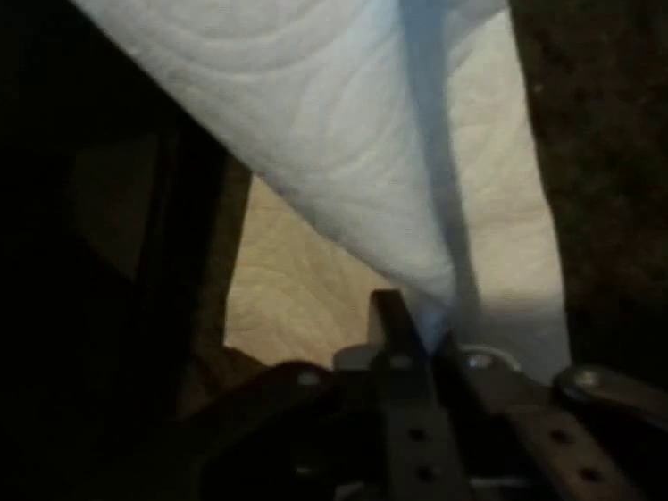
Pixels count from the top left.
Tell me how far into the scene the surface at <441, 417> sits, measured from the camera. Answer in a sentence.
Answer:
The range from the camera to the surface at <441, 417> is 4.1 inches.
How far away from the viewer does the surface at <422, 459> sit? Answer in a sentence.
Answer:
The distance between the camera and the surface at <422, 459> comes out to 3.7 inches.
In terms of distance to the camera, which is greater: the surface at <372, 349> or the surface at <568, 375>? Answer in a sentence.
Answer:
Of the pair the surface at <372, 349> and the surface at <568, 375>, the one farther out is the surface at <372, 349>.
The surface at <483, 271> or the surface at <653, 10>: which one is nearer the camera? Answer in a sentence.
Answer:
Of the surface at <483, 271> and the surface at <653, 10>, the camera is closer to the surface at <653, 10>.
